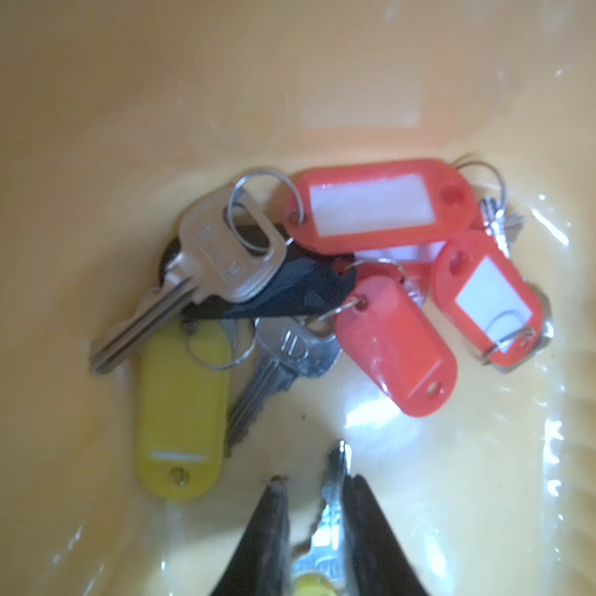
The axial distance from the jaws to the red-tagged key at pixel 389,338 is 1.2 centimetres.
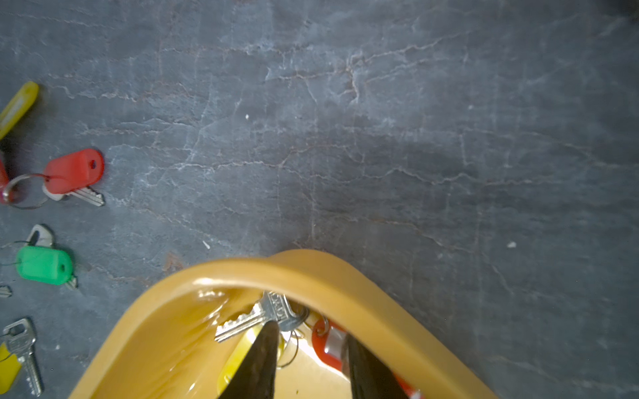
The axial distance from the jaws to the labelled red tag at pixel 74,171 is 7.5 centimetres.
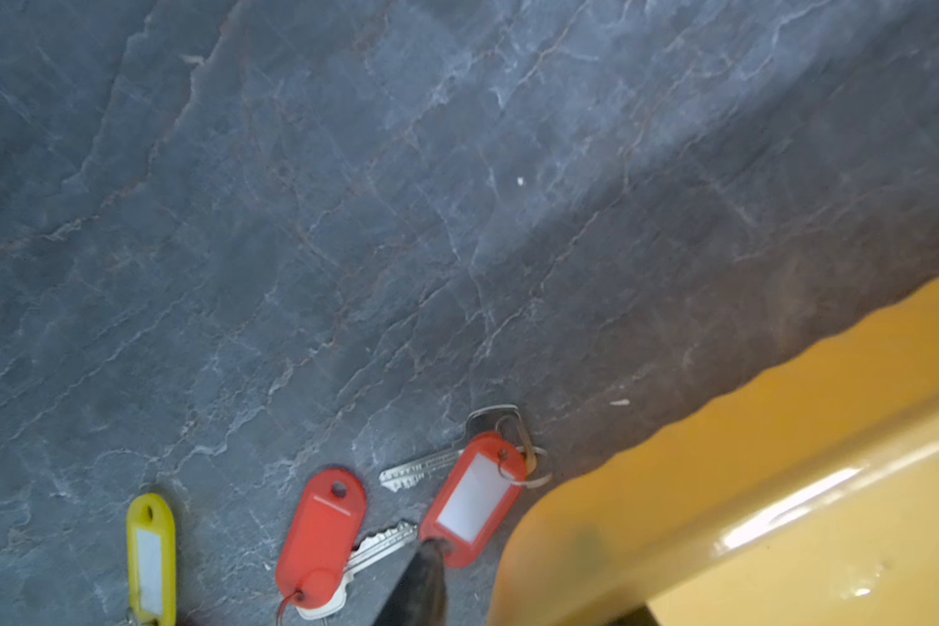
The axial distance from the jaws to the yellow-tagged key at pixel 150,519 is 4.1 centimetres.
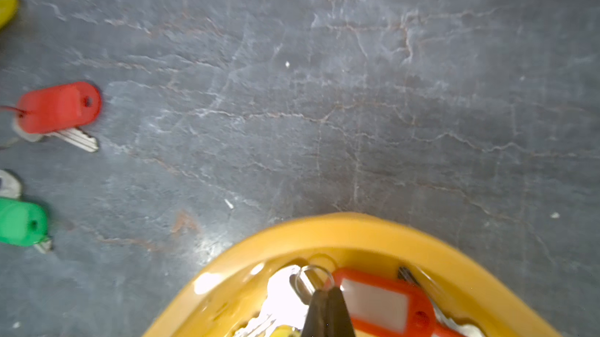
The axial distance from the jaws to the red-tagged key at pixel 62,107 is 6.6 centimetres.
